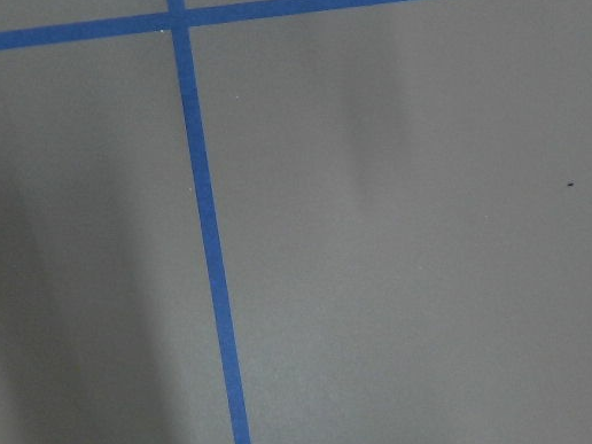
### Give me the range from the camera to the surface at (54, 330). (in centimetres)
32.0

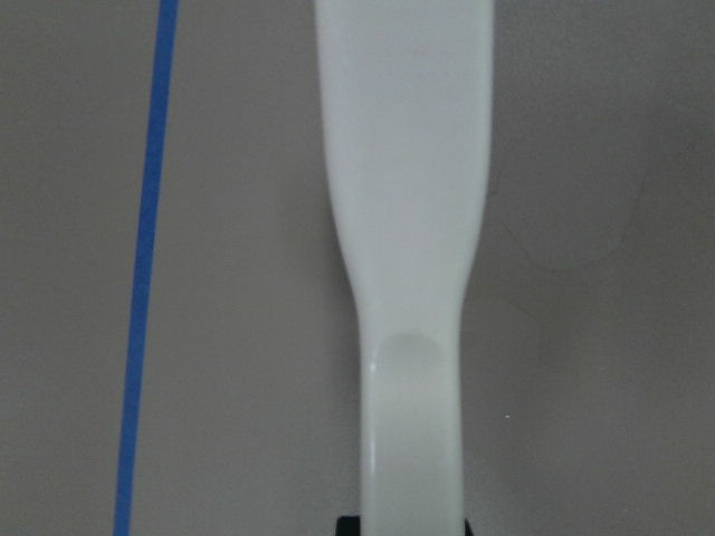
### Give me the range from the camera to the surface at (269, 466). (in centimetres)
27.6

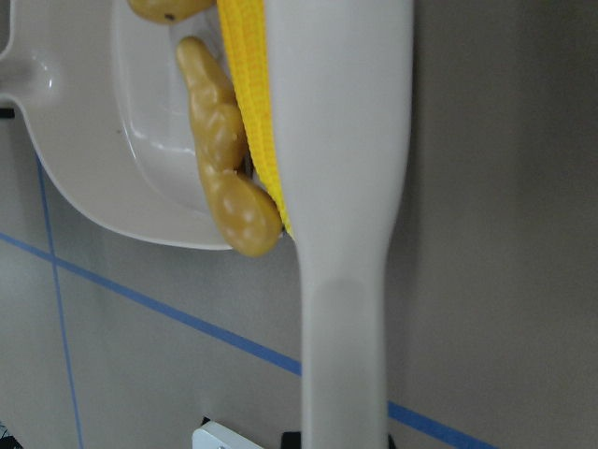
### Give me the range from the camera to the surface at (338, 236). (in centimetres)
11.2

